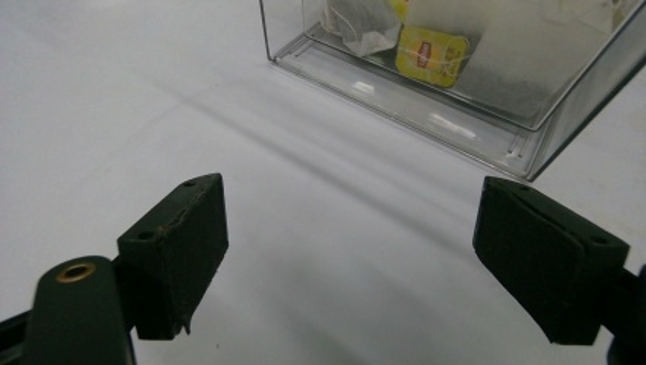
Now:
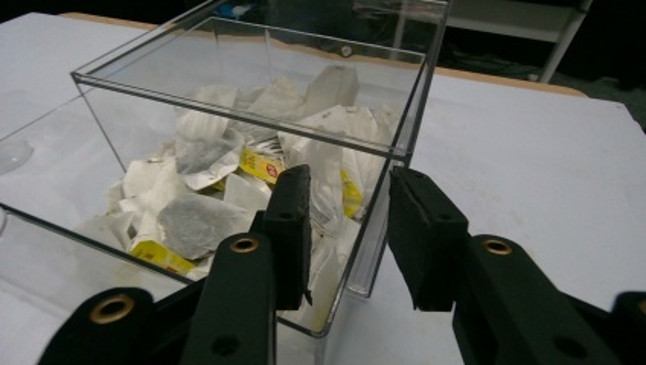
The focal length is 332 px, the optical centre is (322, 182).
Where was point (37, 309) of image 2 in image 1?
[149, 119]
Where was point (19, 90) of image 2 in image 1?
out of view
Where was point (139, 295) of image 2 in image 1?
on the gripper
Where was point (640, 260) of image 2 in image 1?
out of view
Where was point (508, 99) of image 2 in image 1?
out of view
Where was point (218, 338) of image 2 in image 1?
on the gripper
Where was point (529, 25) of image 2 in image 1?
out of view
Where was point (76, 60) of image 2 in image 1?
out of view
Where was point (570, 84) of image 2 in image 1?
out of view
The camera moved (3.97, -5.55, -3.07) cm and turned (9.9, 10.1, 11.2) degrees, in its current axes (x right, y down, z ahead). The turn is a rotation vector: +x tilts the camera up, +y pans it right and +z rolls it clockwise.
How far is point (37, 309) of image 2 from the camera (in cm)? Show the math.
Match in image 1: (149, 119)
Lens distortion: small
With the camera's turn undone = (149, 119) rotated by (-9.9, -10.1, -11.2) degrees = (64, 217)
Parallax in y = 217 - 309 = -92 px
Pixels from centre = 217 - 182 = 35 px
Depth = (focal length * move down - pixels from centre * move ahead) / parallax = (332 * (-5.55) - 35 * (-3.07)) / (-92) = (-1842.6 - (-107.45)) / (-92) = -1735.15 / (-92) = 18.9 cm
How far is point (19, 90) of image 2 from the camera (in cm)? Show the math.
Match in image 1: out of view, so can't triangulate
Depth by eye ~ 34.0 cm
